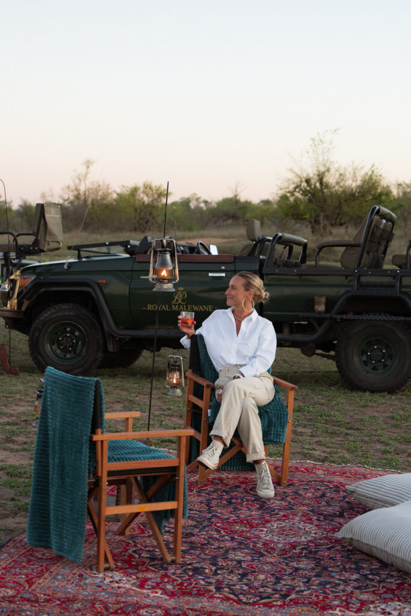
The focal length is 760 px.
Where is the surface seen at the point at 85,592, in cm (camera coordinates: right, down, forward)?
(-51, 121, 322)

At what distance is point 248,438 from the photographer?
483 cm

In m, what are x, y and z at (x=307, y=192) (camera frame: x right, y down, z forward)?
(5.04, -5.67, 37.28)

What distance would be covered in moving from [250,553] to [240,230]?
3546 centimetres

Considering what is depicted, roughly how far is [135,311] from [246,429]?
4.43m

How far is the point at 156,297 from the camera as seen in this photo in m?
8.96

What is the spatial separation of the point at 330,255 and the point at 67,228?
18044mm

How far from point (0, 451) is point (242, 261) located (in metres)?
4.06

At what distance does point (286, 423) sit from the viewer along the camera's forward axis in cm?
503

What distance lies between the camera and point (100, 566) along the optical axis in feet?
11.3

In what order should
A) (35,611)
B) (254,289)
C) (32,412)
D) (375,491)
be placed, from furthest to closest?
(32,412) → (254,289) → (375,491) → (35,611)

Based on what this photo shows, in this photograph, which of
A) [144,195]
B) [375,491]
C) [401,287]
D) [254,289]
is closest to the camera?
[375,491]

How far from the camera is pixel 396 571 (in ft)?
11.8

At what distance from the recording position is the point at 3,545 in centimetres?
379

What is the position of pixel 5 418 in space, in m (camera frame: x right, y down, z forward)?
(-1.82, 1.01, 6.90)

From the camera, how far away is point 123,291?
357 inches

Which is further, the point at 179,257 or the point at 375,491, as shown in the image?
the point at 179,257

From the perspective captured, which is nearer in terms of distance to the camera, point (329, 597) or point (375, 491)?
point (329, 597)

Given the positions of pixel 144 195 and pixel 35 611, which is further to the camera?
pixel 144 195

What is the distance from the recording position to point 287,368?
1086cm

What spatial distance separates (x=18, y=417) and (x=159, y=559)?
361 cm

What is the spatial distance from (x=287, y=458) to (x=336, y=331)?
391 centimetres

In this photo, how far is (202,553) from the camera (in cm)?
379
